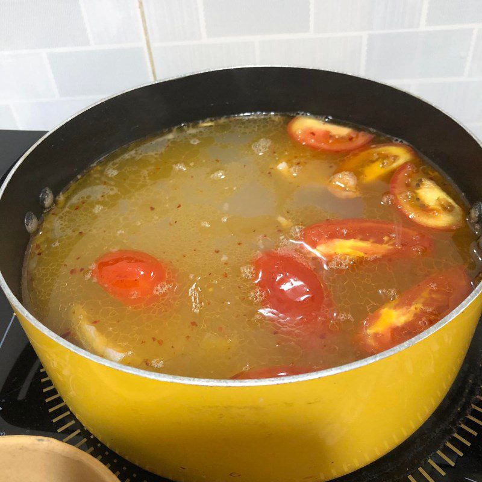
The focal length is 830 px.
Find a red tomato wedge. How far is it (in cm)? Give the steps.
Position in the image: (364, 240)
Opposite edges: (301, 238), (432, 241)
Apparent size = sqrt((432 - 301)^2 + (241 - 238)^2) = 131 px
Physical size ≈ 6.2 cm
Depth = focal length * physical size / apparent size = 830 * 6.2 / 131 = 39.3 cm
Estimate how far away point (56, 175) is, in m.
0.432
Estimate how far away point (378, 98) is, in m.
0.442
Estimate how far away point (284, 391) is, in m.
0.301
